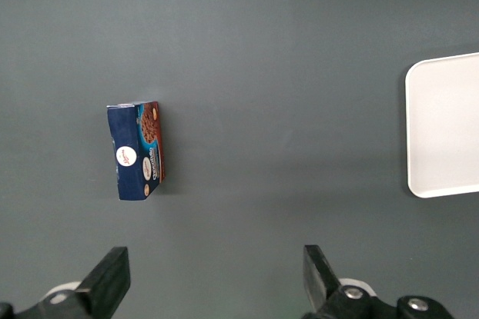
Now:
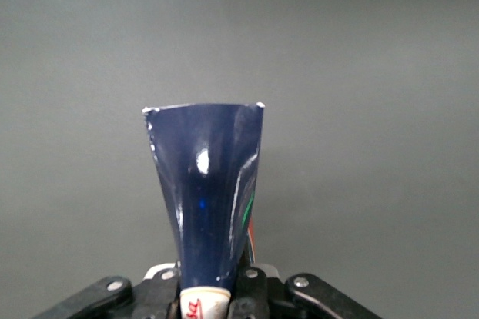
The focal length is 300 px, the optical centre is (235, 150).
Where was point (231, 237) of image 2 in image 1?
moved
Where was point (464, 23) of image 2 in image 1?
[393, 9]
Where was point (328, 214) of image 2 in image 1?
[235, 156]
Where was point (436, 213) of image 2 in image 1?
[329, 174]
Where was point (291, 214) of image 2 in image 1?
[205, 150]
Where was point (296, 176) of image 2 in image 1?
[213, 120]
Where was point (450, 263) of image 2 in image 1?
[333, 216]
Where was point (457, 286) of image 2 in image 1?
[334, 235]
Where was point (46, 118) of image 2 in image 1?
[23, 39]
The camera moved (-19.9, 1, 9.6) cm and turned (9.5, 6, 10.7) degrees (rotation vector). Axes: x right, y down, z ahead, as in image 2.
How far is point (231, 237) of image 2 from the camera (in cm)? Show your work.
Match in image 1: it moved, so can't triangulate
Estimated depth ≈ 10.7 cm
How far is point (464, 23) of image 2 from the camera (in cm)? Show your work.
Match in image 1: (393, 9)
Lens distortion: small
Corrected for the turn = (393, 9) rotated by (-9.5, -6, -10.7) degrees = (325, 49)
Parallax in x = 325 − 464 = -139 px
Pixels from centre = 325 − 235 = 90 px
Depth = (focal length × move right − pixels from centre × move ahead) ÷ parallax = (300 × (-19.9) − 90 × 9.6) ÷ (-139) = (-5970 − 864) ÷ (-139) = -6834 ÷ (-139) = 49.2 cm
